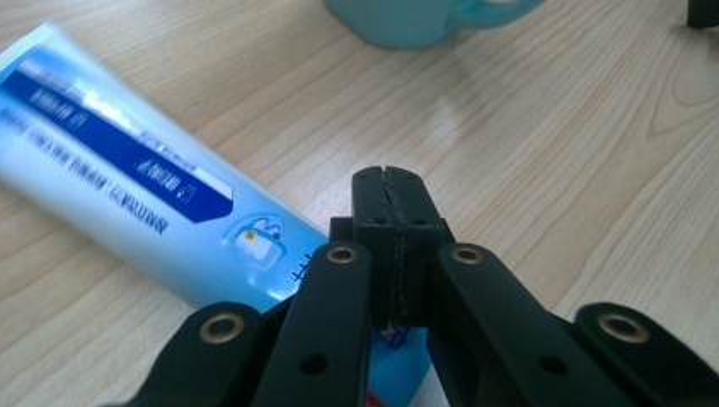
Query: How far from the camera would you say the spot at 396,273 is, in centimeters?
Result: The depth is 8.5 cm.
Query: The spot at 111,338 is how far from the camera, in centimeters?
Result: The spot at 111,338 sits about 11.5 cm away.
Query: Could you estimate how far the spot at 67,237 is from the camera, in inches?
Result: Approximately 4.9 in.
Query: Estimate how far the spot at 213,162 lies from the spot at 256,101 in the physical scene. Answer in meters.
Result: Around 0.049 m.
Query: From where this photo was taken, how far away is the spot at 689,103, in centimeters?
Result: It's 18.1 cm away.
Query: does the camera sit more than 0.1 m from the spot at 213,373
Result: No.
